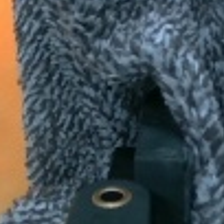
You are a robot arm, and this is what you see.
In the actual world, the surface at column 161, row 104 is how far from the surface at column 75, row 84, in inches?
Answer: about 0.6 inches
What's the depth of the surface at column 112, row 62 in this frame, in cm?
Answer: about 8.3 centimeters
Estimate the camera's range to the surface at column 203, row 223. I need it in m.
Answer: about 0.076 meters
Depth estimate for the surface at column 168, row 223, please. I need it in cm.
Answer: about 7.7 centimeters
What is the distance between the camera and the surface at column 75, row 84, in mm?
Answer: about 91 millimeters
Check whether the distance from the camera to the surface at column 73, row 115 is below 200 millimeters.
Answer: yes
